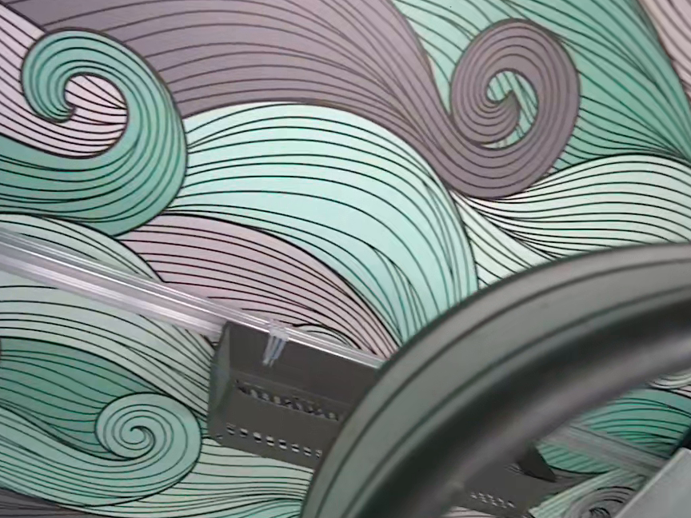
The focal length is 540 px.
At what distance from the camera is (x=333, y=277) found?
2.095 feet

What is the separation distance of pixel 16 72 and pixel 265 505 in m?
0.598

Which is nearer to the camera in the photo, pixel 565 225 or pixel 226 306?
pixel 226 306

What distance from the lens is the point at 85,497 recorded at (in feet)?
2.244

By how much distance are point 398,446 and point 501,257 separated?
63.3 cm

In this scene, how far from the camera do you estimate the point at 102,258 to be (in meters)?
0.572

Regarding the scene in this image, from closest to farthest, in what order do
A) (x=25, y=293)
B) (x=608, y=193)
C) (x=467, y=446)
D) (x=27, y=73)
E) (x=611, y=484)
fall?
1. (x=467, y=446)
2. (x=27, y=73)
3. (x=25, y=293)
4. (x=608, y=193)
5. (x=611, y=484)

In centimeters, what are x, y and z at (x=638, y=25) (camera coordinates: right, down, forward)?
(30.3, -22.6, 60.6)

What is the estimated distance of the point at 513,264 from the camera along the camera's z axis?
681 mm

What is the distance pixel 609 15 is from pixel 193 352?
57.4 cm

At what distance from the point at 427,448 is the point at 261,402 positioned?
45.3 cm

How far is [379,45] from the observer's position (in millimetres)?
554

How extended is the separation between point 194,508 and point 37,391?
26.7 cm

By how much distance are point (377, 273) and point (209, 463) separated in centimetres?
33.6

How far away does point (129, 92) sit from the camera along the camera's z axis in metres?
0.518

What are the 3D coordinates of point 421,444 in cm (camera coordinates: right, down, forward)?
(0.9, 2.1, 6.6)

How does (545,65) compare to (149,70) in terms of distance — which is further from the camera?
(545,65)

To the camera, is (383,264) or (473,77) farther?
(383,264)

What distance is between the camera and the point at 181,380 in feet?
2.148

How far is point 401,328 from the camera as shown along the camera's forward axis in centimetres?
68.4

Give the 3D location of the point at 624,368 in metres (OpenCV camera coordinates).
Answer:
(0.031, 0.012, 0.063)

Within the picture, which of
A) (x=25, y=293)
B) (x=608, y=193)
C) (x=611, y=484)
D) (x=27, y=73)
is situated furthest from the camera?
(x=611, y=484)

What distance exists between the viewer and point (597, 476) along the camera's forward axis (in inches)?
33.60
